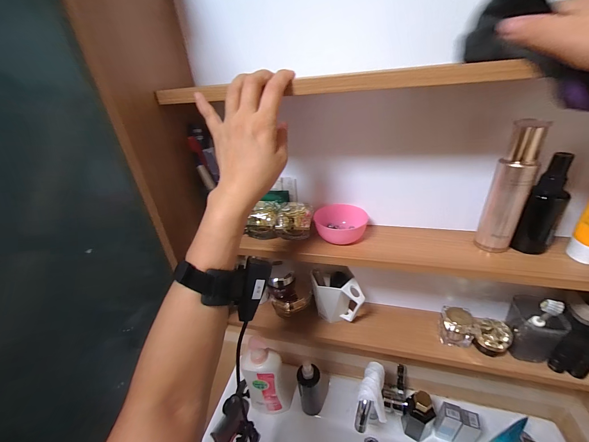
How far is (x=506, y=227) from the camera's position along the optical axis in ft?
1.159

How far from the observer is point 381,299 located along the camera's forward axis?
1.842 ft

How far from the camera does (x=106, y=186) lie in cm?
60.6

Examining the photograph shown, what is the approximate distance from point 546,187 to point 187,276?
1.471 feet

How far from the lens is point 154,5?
0.341m

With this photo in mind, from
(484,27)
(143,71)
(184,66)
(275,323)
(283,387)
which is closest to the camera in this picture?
(484,27)

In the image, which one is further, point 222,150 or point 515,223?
point 515,223

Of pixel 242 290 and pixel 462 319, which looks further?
pixel 462 319

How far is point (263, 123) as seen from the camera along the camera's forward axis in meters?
0.276

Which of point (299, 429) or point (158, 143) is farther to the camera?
point (299, 429)

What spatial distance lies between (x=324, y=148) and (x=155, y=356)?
0.359m

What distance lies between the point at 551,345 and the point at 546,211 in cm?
21.7

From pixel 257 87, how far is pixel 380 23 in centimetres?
32.0

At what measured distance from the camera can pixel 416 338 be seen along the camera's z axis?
0.502 m

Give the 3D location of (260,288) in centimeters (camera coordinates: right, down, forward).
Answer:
(-4.1, 8.0, 30.8)

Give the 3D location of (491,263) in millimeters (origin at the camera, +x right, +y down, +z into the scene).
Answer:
(282, 61, 371)

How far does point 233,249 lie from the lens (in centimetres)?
27.3

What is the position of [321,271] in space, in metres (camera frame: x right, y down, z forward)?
(0.053, 0.101, 0.517)

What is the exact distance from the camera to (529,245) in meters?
0.370

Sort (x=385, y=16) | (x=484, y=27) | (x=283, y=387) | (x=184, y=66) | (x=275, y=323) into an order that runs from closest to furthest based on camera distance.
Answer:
(x=484, y=27)
(x=184, y=66)
(x=385, y=16)
(x=275, y=323)
(x=283, y=387)

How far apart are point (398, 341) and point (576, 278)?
0.932 ft

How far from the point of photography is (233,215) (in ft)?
0.874

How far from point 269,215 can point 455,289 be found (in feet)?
1.260
